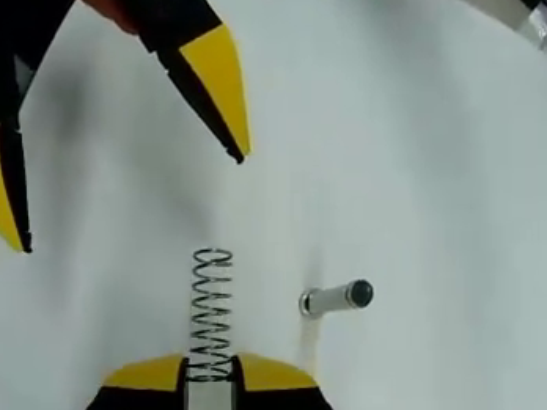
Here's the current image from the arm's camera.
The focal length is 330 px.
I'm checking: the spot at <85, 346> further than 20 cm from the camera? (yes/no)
No
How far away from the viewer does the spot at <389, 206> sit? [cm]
It's 21.6 cm away.
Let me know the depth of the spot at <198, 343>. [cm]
It's about 15.8 cm away.
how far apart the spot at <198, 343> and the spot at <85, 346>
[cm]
Roughly 6.0 cm.
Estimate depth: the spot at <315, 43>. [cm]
26.0 cm or so.
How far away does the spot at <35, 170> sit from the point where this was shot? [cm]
Somewhere near 16.7 cm.
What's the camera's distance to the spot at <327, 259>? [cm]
19.1 cm.
